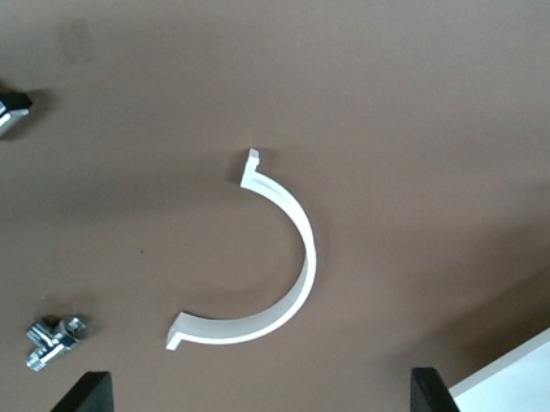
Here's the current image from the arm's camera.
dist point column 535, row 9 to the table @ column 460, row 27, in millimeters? 57
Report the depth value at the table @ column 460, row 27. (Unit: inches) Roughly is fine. 14
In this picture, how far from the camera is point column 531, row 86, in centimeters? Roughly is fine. 38
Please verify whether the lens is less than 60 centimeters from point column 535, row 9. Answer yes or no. Yes
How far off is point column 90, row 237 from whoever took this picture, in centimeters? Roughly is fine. 43
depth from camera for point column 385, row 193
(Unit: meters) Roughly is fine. 0.42
